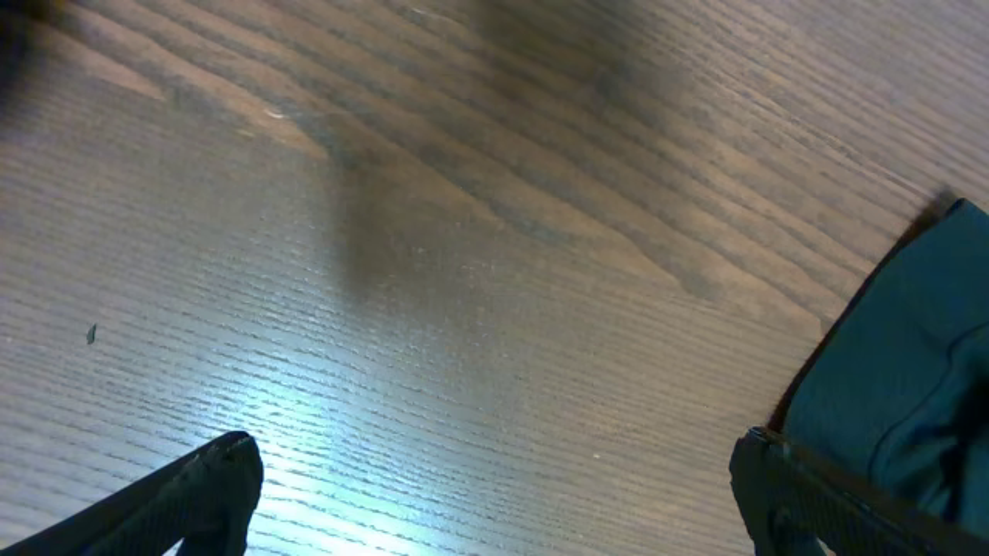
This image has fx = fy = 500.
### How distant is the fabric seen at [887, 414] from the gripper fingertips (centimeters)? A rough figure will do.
25 cm

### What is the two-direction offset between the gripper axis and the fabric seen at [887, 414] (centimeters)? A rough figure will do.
right by 20 cm, down by 10 cm

